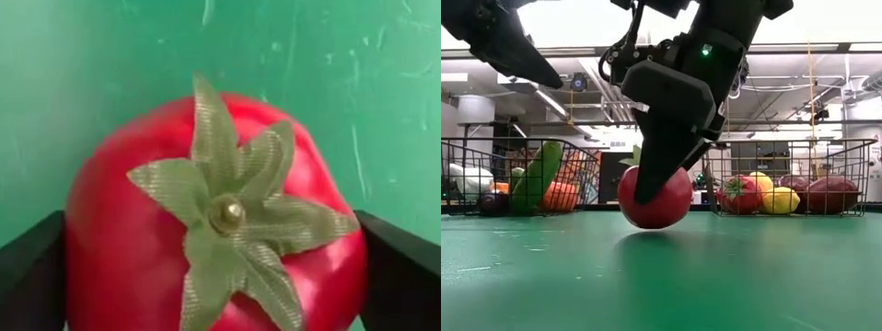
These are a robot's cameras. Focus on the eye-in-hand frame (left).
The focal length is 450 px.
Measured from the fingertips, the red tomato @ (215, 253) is 3.5 cm away.
